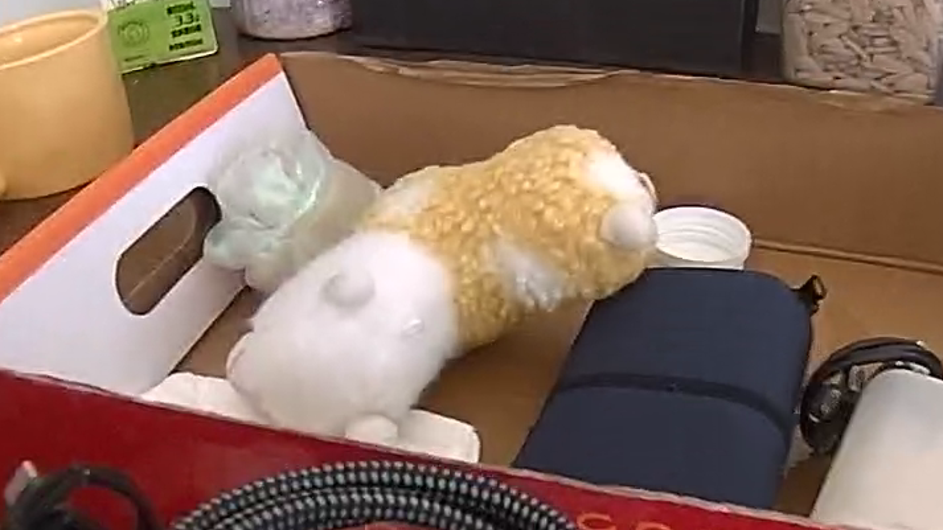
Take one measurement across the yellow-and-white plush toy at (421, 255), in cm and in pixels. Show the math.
Actual size ≈ 5.9 cm
Endpoints: (380, 194), (481, 345)
Size in pixels = √((481 − 380)² + (345 − 194)²) = 182 px
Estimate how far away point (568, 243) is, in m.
0.272
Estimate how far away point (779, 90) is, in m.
0.336
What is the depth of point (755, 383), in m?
0.249
